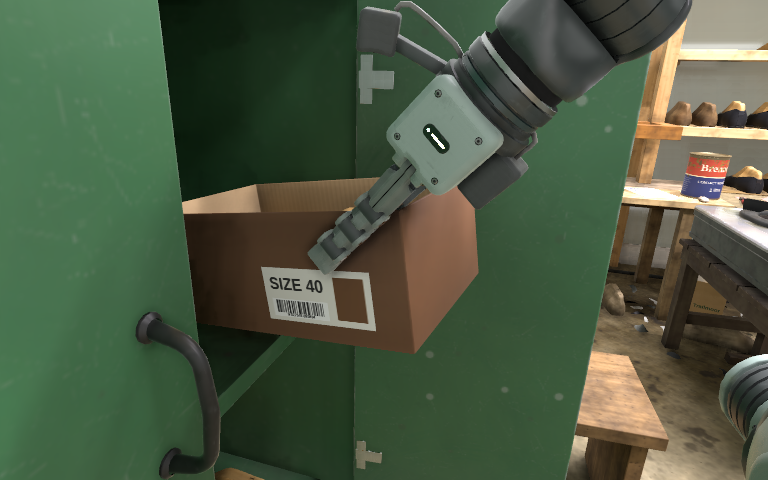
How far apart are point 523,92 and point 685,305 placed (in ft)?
4.784

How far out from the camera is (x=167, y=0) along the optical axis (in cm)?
64.3

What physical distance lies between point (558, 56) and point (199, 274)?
14.45 inches

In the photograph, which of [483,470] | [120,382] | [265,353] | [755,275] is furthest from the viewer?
[755,275]

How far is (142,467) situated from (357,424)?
0.496 m

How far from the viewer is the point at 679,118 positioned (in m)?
1.679

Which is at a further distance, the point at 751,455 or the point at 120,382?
the point at 751,455

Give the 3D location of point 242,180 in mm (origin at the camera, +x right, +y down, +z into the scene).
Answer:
(-221, -93, 697)

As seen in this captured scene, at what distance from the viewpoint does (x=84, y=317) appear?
0.242m

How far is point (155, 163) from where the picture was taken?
10.89 inches

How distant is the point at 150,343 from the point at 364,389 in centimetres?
48.8

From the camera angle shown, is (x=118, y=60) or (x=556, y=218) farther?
(x=556, y=218)

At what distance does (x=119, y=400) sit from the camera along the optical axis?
27.1 centimetres

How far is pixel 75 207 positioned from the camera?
229 mm

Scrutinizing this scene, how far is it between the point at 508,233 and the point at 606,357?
482mm

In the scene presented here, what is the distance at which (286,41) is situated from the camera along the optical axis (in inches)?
24.04

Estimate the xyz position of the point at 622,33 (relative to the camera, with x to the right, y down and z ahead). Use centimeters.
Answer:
(12.1, -10.4, 22.6)

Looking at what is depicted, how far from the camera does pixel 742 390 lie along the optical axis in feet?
1.374

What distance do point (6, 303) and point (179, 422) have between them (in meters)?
0.164

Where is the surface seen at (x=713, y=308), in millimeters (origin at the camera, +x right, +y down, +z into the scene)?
(1138, 237, 1543)

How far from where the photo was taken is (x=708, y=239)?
124.3 cm

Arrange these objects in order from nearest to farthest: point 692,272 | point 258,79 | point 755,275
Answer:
point 258,79
point 755,275
point 692,272

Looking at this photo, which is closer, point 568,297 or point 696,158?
point 568,297
